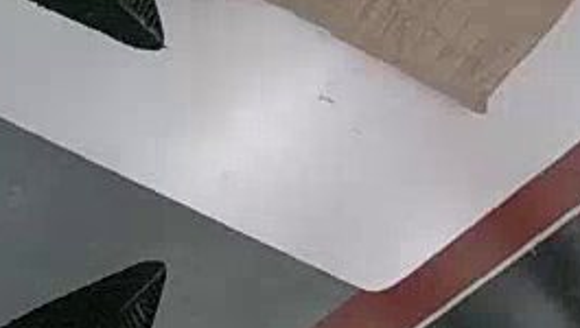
**Check whether the point at 178,309 lies at a greater depth than the point at 38,250. (Y/N)**
Y.

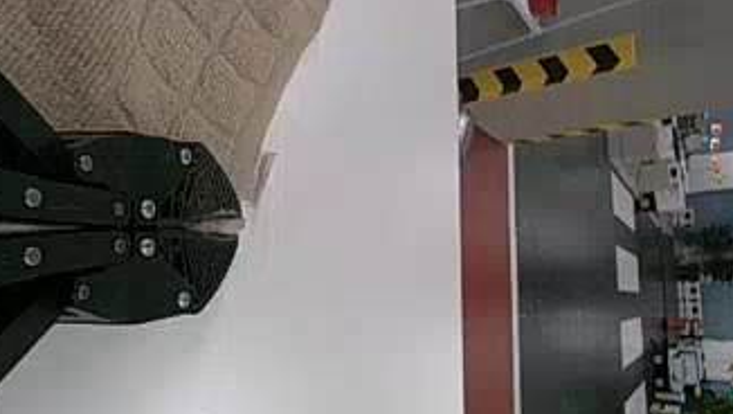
**Check whether the point at 430,86 lies at a greater depth than the point at 713,187. (Y/N)**
N.

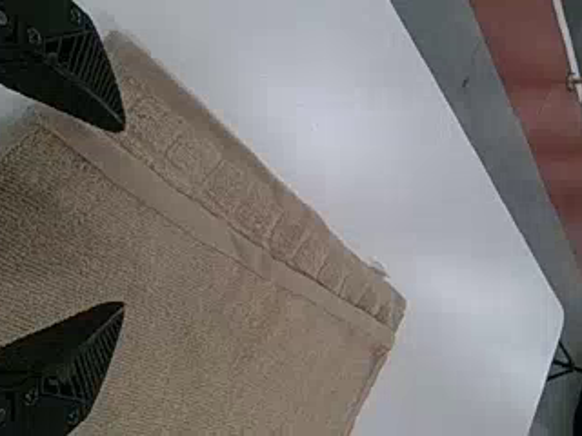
**Check whether the point at 353,387 lies at a greater depth than the towel at pixel 188,300. (Y/N)**
Y.

